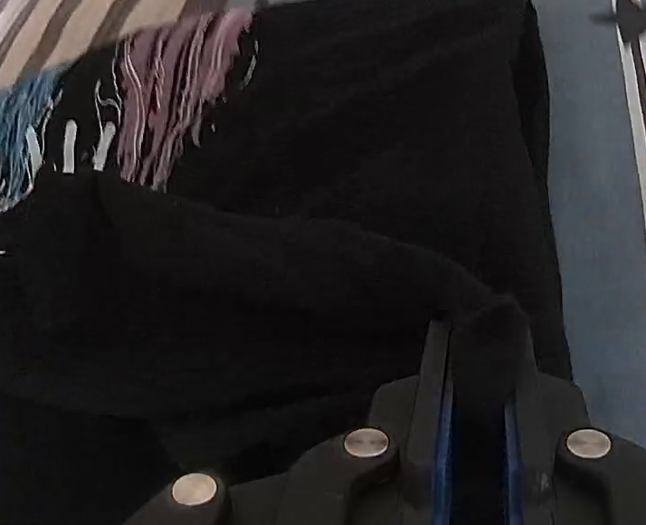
<question>Is the spot at <416, 448> less than 18 centimeters from the camera?</question>
<answer>Yes.</answer>
<question>how far away is the spot at <200, 250> from the camera in this shot
Answer in cm. Leave out the unit.</question>
<answer>16.4</answer>
<question>Which object, the spot at <571, 42> or the spot at <615, 202>, has more distance to the camera?</question>
<answer>spot at <571, 42></answer>
<question>Is the spot at <146, 289> or is the spot at <114, 94> the farther one from the camera?</question>
<answer>spot at <114, 94></answer>
<question>the depth at the spot at <626, 348>, in cm? Leave out the unit.</question>
<answer>17.2</answer>
<question>Could you tell me how far apart the spot at <416, 448> and the spot at <114, 94> really are, in cm? Leave out the unit.</question>
<answer>26.5</answer>
<question>Tell me the distance between the spot at <146, 289> and the spot at <200, 250>. Answer in cm. Leave out the unit.</question>
<answer>2.7</answer>
